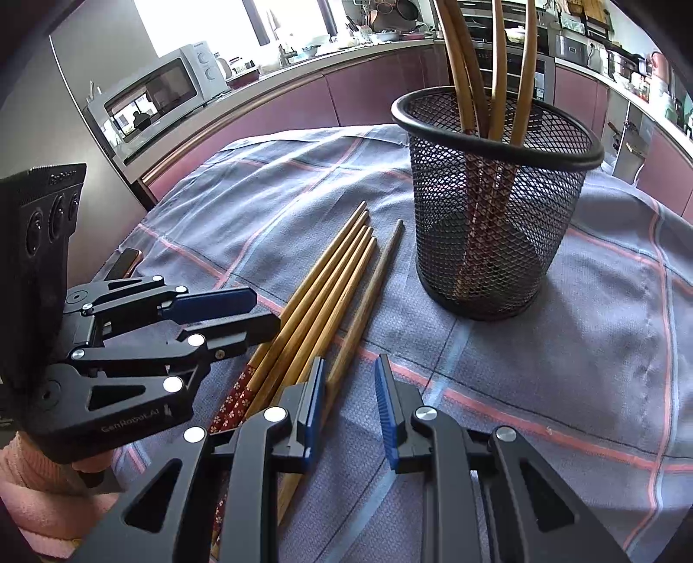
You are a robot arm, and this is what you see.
In this image, the depth of the point at <485, 125> is roughly 98 millimetres.
Looking through the camera, the point at <399, 205> is about 190 millimetres away.
The point at <485, 125> lies at a distance from the point at <399, 205> of about 98 millimetres.
Relative to the camera, the point at <241, 149> sits at a depth of 349 millimetres.
Between the point at <241, 149> and the point at <352, 444>, the distance is 424 millimetres.
Relative to the camera, the point at <310, 103> sits at a depth of 724 millimetres.
